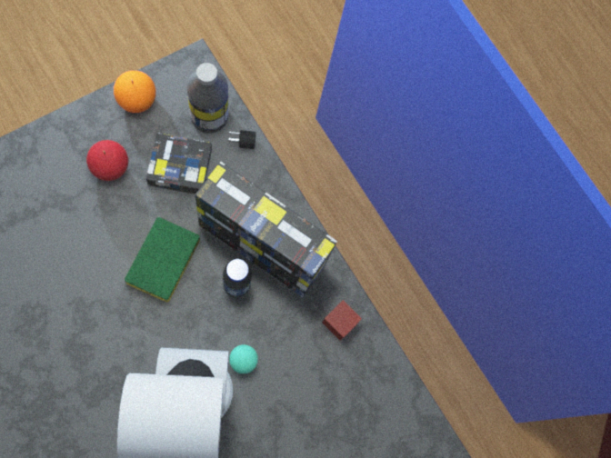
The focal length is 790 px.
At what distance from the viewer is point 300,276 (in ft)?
3.749

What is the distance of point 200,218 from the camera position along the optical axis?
3.989 feet

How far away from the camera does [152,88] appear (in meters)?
1.271

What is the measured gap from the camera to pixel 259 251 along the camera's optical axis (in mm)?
1163

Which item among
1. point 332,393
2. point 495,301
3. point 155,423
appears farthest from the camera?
point 495,301

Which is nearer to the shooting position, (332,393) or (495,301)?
(332,393)

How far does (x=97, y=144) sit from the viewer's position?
1.231m

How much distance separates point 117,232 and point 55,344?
0.639ft

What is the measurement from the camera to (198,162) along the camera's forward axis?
126.1 centimetres

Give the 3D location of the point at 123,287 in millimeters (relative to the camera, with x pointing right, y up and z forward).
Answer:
(-281, -90, 1227)

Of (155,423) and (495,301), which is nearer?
(155,423)

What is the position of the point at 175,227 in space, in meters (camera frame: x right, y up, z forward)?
(-0.201, 0.002, 1.236)

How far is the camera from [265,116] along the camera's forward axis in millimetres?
2104

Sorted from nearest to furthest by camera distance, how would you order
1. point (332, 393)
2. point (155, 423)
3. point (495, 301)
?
point (155, 423) < point (332, 393) < point (495, 301)

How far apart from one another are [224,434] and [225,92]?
516 millimetres

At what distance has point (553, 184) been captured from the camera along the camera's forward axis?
1.230 metres

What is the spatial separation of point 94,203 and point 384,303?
3.074ft

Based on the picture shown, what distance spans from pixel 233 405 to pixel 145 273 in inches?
9.43

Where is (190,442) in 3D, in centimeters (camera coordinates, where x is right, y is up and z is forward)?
(-9.8, -18.3, 68.0)

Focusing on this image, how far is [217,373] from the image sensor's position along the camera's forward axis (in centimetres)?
97.1

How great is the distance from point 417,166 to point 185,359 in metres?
0.845

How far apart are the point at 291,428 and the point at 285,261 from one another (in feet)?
0.871
